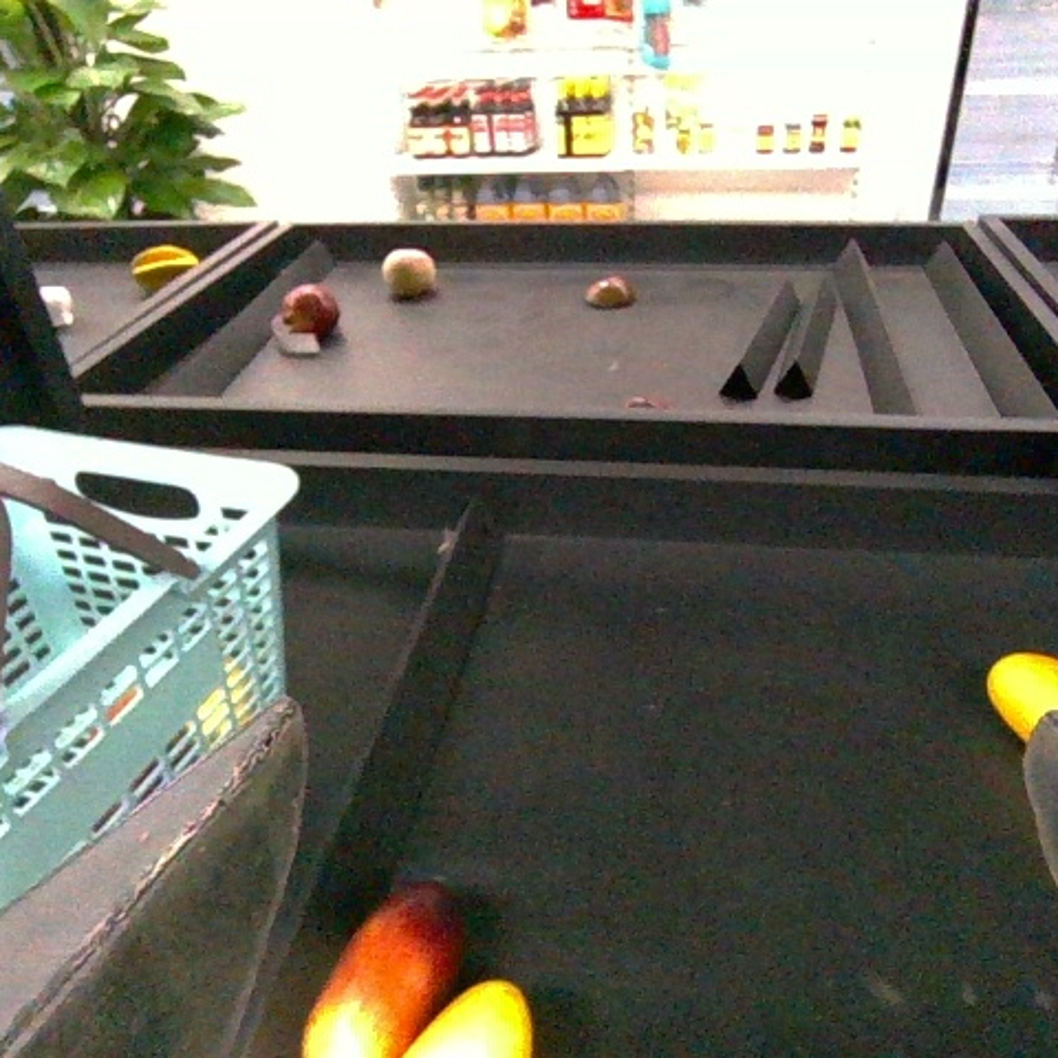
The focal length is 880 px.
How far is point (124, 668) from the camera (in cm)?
44.2
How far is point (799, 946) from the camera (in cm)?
50.2
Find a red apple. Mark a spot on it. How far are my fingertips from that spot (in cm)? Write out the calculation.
Where the fingertips would meet: pixel (662, 736), depth ~ 10.0 cm
Red apple: pixel (311, 307), depth ~ 126.7 cm
Ahead = object depth - fingertip depth = 126.7 - 10.0 = 116.7 cm
Right of the fingertips ~ -41.6 cm
Down from the fingertips ~ -35.9 cm
Distance = sqrt(ahead**2 + right**2 + down**2) = sqrt(116.7**2 + (-41.6)**2 + (-35.9)**2) = 129.0 cm
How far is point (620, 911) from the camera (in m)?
0.523
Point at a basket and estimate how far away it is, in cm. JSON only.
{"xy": [135, 666], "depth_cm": 45.7}
